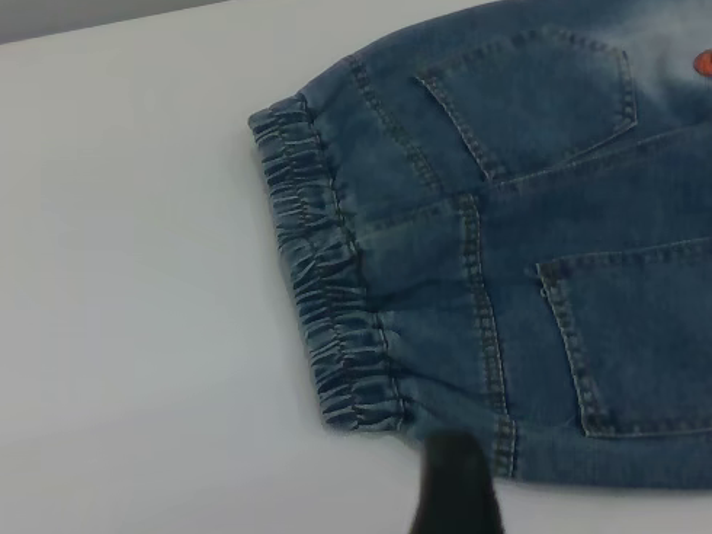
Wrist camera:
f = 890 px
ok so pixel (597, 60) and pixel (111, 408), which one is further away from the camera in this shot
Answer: pixel (597, 60)
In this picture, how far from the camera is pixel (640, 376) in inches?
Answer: approximately 18.9 in
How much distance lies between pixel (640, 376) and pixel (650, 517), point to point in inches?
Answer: approximately 2.9 in
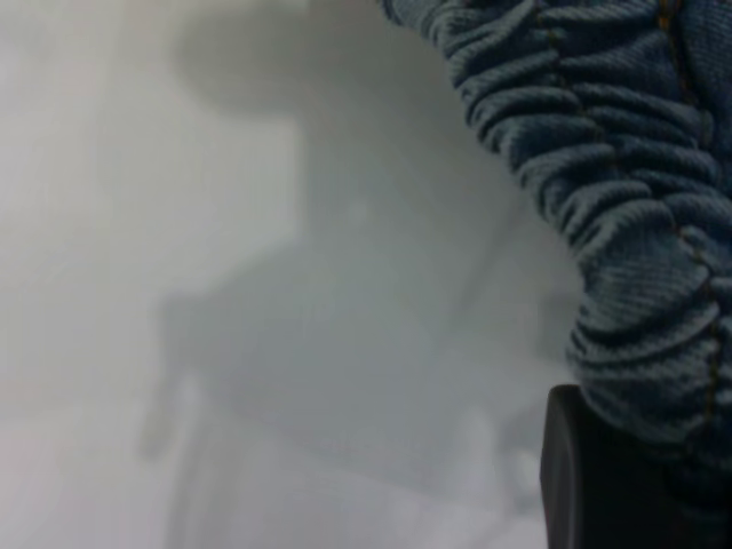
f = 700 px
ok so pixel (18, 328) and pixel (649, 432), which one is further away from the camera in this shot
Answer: pixel (18, 328)
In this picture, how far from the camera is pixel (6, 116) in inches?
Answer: approximately 8.2 in
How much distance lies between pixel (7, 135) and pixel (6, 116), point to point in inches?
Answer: approximately 0.2 in
